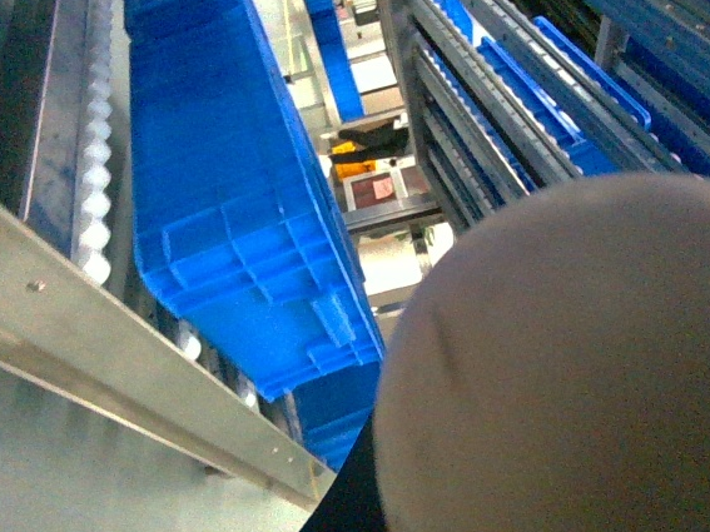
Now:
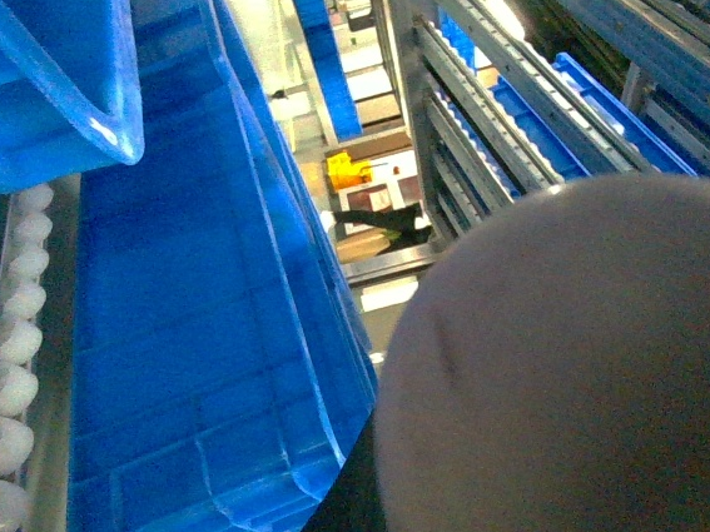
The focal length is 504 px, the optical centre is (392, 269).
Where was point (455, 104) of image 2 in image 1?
[442, 59]
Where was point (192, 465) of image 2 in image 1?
[218, 222]
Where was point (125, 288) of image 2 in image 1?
[167, 131]
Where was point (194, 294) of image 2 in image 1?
[218, 131]
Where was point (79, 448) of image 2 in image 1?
[139, 219]
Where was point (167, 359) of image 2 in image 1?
[199, 167]
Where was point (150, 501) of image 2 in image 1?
[190, 243]
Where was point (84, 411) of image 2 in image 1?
[141, 199]
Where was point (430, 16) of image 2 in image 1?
out of view
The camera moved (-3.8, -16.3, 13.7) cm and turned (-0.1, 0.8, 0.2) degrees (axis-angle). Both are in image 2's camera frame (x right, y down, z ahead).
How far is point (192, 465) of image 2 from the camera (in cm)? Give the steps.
In image 1: (218, 222)
Lens distortion: small
Corrected for the turn = (218, 222) rotated by (0.1, -0.8, -0.2) degrees = (210, 222)
Shift in y = 222 - 465 = -243 px
Pixels from centre = 222 - 269 = -47 px
Depth = (focal length * move down - pixels from centre * move ahead) / shift = (504 * (-16.3) - (-47) * 13.7) / (-243) = (-8215.2 - (-643.9)) / (-243) = -7571.3 / (-243) = 31.2 cm
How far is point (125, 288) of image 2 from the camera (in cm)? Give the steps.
In image 1: (167, 131)
Lens distortion: small
Corrected for the turn = (167, 131) rotated by (0.1, -0.8, -0.2) degrees = (158, 130)
Shift in y = 130 - 288 = -158 px
Pixels from centre = 130 - 269 = -139 px
Depth = (focal length * move down - pixels from centre * move ahead) / shift = (504 * (-16.3) - (-139) * 13.7) / (-158) = (-8215.2 - (-1904.3)) / (-158) = -6310.9 / (-158) = 39.9 cm
